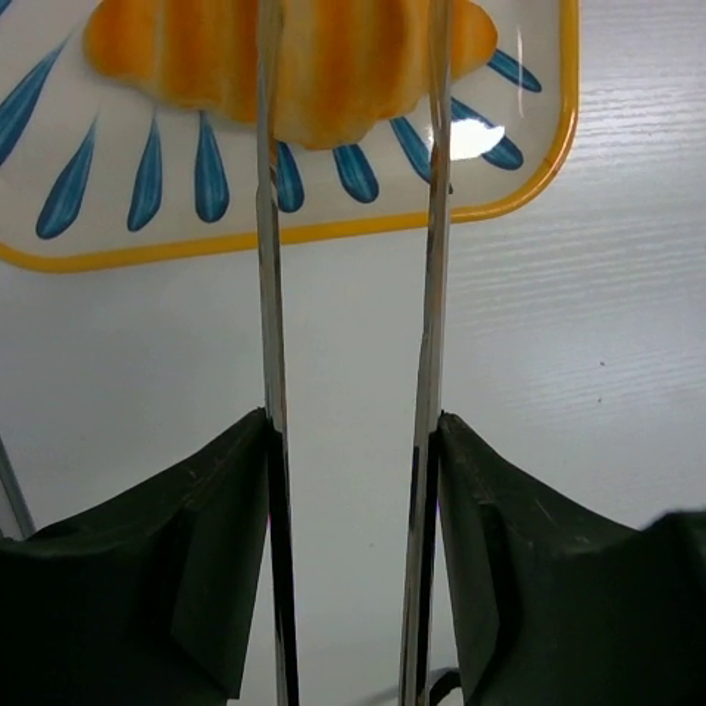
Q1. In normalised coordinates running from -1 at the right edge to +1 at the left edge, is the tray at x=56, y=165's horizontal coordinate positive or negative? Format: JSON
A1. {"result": "positive"}

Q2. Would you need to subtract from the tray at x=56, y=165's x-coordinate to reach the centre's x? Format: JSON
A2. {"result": "no"}

